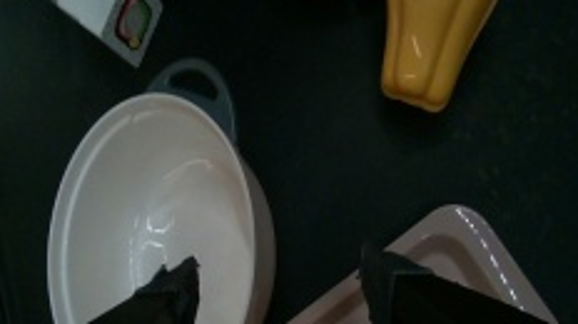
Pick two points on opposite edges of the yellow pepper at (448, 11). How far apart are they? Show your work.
Real size ≈ 4.2 cm
Opposite edges: (390, 9), (489, 14)
Size in the image = sqrt((489 - 390)^2 + (14 - 9)^2) = 99 px
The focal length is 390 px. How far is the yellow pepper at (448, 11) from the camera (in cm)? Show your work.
Distance = focal length * real size / size in the image = 390 * 4.2 / 99 = 16.5 cm
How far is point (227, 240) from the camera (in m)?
0.22
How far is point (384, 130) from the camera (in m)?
0.20
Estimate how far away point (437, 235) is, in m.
0.18
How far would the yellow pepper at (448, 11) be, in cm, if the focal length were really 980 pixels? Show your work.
Distance = focal length * real size / size in the image = 980 * 4.2 / 99 = 41.6 cm
